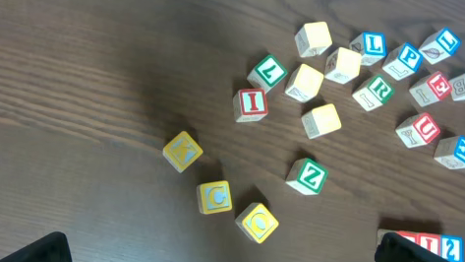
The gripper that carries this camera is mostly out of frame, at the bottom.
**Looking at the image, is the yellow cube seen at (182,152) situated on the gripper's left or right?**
Left

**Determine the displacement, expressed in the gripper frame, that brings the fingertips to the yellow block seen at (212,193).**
8 mm to the left, 119 mm down, 195 mm forward

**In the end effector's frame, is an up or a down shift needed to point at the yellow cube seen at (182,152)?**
Down

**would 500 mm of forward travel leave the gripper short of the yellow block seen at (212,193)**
No

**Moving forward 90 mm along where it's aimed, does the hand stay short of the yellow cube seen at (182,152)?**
Yes

